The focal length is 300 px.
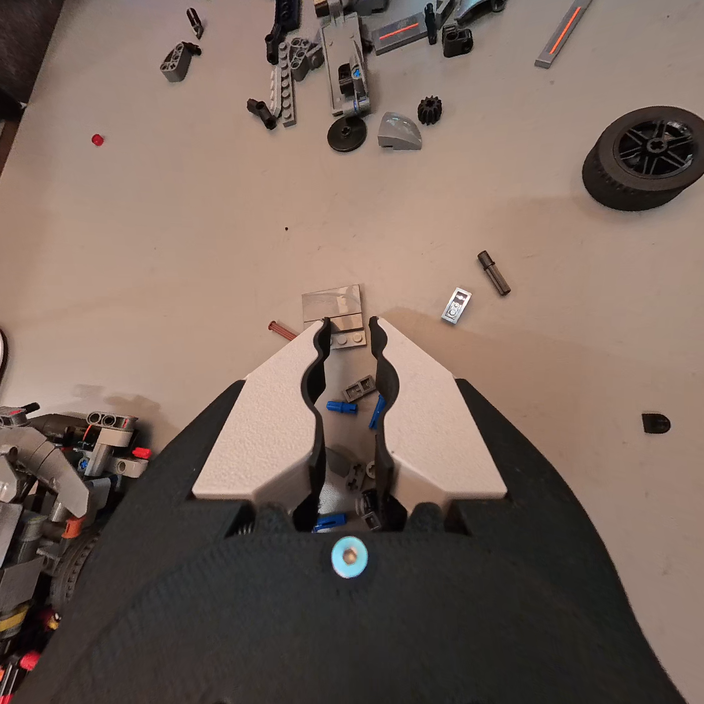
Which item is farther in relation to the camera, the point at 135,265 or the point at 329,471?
the point at 135,265

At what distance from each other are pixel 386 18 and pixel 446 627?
0.962ft

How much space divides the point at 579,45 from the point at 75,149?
347 mm

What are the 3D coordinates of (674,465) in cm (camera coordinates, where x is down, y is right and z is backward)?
(4.6, 13.0, -11.9)

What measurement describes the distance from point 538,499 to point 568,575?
0.53 inches

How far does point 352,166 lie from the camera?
0.18 meters

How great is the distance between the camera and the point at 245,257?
0.18m

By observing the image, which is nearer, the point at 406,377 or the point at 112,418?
the point at 406,377

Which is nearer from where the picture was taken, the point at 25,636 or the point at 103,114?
the point at 25,636

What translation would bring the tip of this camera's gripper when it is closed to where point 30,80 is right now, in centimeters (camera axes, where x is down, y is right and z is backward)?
(-22.0, -28.0, -10.5)

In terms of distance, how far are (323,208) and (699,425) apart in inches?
7.97

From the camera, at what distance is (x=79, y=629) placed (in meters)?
0.04

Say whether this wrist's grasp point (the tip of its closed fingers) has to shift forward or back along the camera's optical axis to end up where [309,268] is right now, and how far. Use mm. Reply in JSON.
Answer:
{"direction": "forward", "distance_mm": 19}

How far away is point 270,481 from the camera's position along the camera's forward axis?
0.06 metres

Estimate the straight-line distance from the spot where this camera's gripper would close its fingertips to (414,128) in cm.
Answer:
11.7

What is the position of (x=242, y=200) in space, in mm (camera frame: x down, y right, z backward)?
(-97, -70, -189)

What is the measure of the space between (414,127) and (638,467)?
0.650ft

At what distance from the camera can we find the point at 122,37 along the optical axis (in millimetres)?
244

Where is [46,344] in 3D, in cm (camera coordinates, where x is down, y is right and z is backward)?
(-0.5, -21.0, -20.3)

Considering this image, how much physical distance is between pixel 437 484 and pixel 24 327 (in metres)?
0.29

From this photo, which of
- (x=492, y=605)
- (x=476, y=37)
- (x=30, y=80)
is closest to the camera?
(x=492, y=605)

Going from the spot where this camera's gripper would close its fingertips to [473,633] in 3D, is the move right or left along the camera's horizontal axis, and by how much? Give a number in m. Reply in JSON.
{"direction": "right", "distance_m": 0.017}

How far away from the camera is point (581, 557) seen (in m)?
0.05

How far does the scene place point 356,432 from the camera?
0.487ft

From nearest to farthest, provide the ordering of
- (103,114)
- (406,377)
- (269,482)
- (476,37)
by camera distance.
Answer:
(269,482)
(406,377)
(476,37)
(103,114)

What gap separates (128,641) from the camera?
4.1 centimetres

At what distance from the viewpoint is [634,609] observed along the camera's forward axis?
0.372ft
